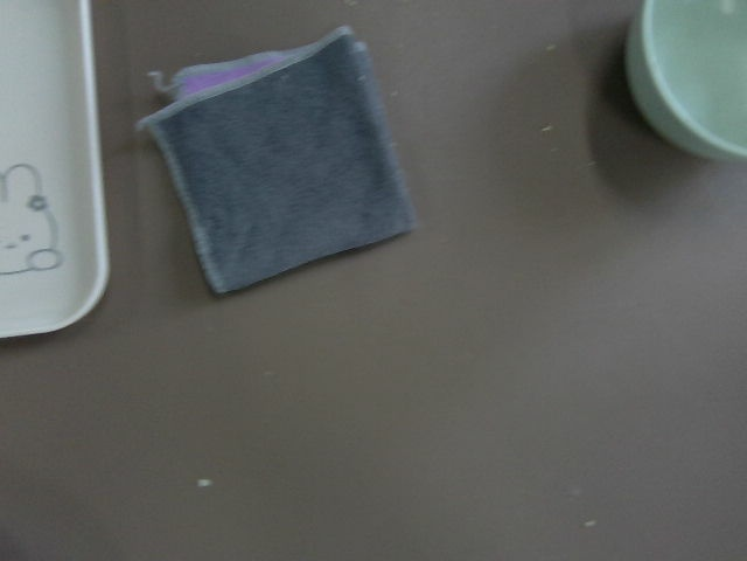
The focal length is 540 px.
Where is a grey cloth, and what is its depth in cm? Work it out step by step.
Pixel: (280, 164)
Opposite edges: (178, 190), (383, 121)
Span in pixels = sqrt((383 - 178)**2 + (190 - 121)**2) = 216 px
Physical span ~ 12.6 cm
Distance = focal length * physical span / span in pixels = 540 * 12.6 / 216 = 31.5 cm
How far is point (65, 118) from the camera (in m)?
0.315
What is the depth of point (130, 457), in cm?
30.9
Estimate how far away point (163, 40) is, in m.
0.321
